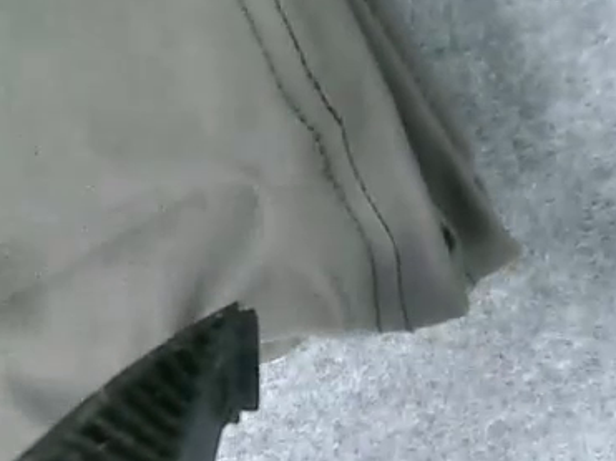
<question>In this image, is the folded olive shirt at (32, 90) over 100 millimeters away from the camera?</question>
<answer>yes</answer>
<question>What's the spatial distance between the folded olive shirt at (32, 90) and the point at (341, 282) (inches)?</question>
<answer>About 3.1 inches.</answer>
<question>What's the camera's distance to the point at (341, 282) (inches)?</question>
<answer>It's roughly 6.6 inches from the lens.</answer>
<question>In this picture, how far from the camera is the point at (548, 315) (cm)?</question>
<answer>Roughly 18.6 centimeters from the viewpoint.</answer>
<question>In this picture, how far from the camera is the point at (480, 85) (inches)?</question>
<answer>I'd estimate 6.4 inches.</answer>
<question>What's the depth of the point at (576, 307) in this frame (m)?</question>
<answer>Estimated at 0.185 meters.</answer>
